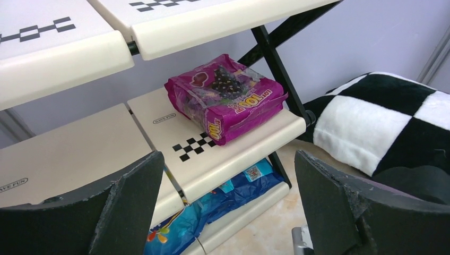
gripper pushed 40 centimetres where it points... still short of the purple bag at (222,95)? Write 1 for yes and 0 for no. 0
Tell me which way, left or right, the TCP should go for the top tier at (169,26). left
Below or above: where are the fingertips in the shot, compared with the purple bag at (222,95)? below
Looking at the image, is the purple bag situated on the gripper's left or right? left
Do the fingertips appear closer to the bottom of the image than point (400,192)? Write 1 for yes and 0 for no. 0
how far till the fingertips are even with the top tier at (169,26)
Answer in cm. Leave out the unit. 8.2
